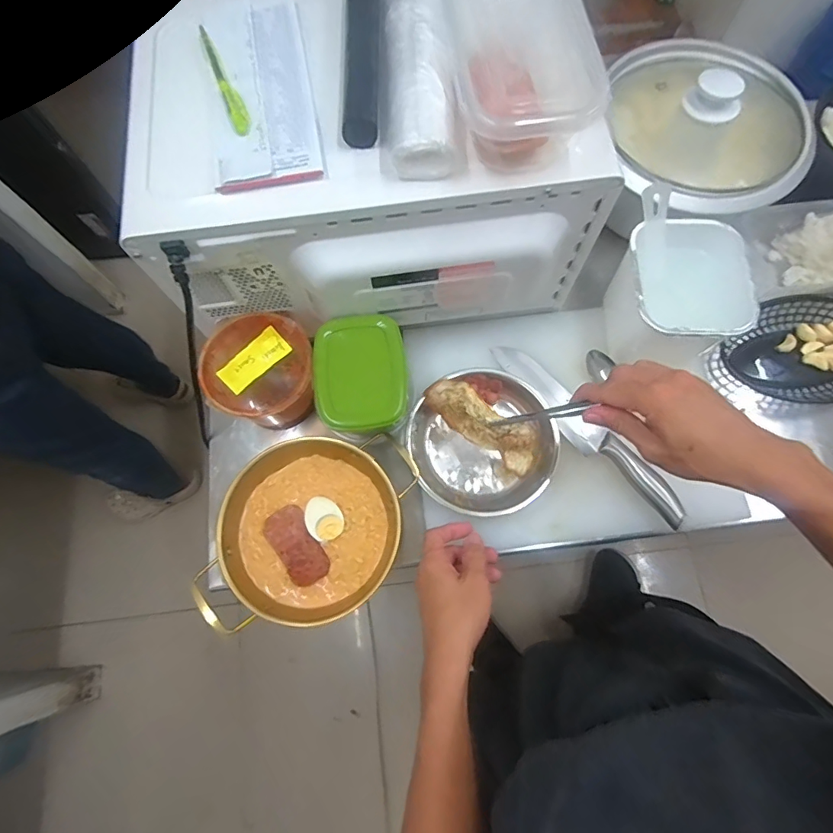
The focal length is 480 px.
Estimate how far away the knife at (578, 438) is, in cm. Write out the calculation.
Opposite edges: (493, 348), (683, 522)
Physical span across the line of sight ≈ 29.1 cm
Span in pixels = √((683 − 493)² + (522 − 348)²) = 258 px
Depth = focal length × physical span ÷ span in pixels = 480 × 29.1 ÷ 258 = 54.1 cm
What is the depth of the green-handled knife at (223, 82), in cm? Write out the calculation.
Opposite edges: (203, 26), (243, 136)
Physical span across the line of sight ≈ 10.3 cm
Span in pixels = √((243 − 203)² + (136 − 26)²) = 117 px
Depth = focal length × physical span ÷ span in pixels = 480 × 10.3 ÷ 117 = 42.3 cm
